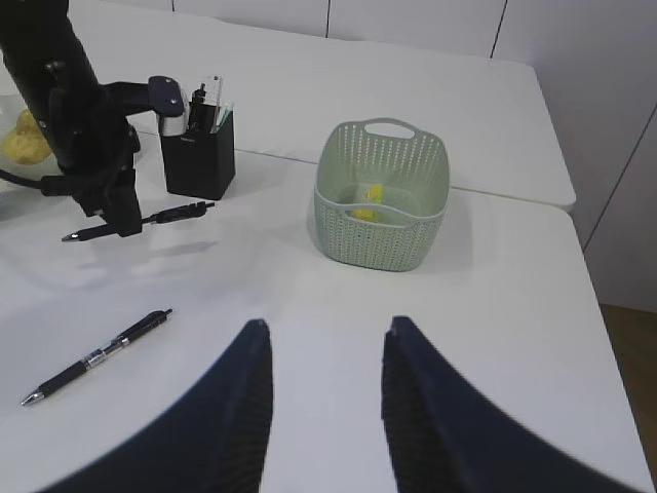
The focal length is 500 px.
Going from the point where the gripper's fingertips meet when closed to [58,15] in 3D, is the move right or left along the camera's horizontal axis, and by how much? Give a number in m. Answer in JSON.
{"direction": "left", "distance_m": 0.204}

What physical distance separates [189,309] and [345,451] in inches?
8.55

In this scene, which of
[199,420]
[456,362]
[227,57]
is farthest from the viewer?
[227,57]

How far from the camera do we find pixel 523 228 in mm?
685

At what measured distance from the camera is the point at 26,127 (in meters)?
0.66

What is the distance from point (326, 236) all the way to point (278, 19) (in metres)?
0.84

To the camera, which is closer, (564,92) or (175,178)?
(175,178)

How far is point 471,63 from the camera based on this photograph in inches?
45.31

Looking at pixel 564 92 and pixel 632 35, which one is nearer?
pixel 632 35

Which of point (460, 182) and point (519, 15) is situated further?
point (519, 15)

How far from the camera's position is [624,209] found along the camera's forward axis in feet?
4.42

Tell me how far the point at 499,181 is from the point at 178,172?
0.47 m

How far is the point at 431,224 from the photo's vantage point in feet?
1.79

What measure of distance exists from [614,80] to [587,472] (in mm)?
1308

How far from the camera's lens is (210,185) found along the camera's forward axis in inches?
26.25

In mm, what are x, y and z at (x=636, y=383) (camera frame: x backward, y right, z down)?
(-1301, 785, 402)

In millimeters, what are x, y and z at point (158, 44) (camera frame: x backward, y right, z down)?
(-1107, -374, -397)

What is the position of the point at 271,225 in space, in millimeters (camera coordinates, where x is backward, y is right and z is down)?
(-648, -76, -1)

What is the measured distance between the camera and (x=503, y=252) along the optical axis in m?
0.64

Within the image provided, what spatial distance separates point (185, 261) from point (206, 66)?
1.930 ft

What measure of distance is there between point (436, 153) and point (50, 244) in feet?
1.60

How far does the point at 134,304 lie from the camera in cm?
52.8

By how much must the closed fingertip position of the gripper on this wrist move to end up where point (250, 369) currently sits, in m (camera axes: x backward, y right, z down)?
(0.030, -0.013, 0.000)

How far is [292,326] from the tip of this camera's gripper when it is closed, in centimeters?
40.9

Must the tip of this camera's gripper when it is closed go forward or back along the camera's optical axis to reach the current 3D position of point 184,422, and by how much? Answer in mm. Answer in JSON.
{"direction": "back", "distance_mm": 45}

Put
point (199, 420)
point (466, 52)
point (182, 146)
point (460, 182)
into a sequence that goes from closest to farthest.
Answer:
point (199, 420) → point (182, 146) → point (460, 182) → point (466, 52)

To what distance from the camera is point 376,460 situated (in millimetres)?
417
